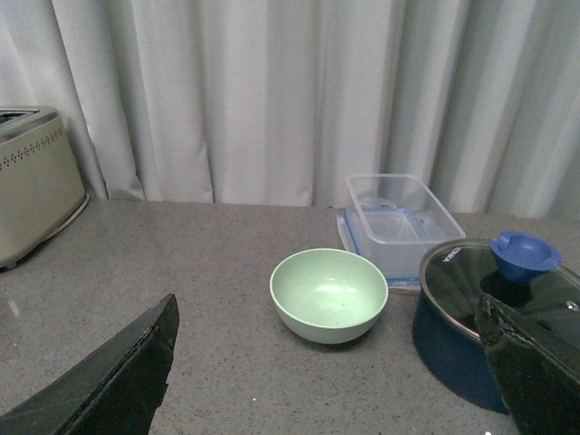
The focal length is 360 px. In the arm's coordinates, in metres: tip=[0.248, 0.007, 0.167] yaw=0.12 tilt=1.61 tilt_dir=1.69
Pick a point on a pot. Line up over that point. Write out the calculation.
Pot: pixel (449, 349)
Spot straight below the gripper: below the picture
Error right in the picture ≈ 0.140 m
Error up in the picture ≈ 0.168 m
Picture right, in the arm's axes = (cos(yaw), sin(yaw)) = (cos(0.12), sin(0.12)) = (0.993, 0.120)
Picture up, in the arm's axes = (-sin(yaw), cos(yaw)) = (-0.120, 0.993)
Move = error right × picture right + error up × picture up = 0.140 × (0.993, 0.120) + 0.168 × (-0.120, 0.993) = (0.119, 0.184) m
Goal = tip + move = (0.248, 0.007) + (0.119, 0.184) = (0.367, 0.191) m
Distance to move = √(0.119² + 0.184²) = 0.219 m
Lined up before moving (within 0.02 m)? 0.219 ≥ 0.02, so no
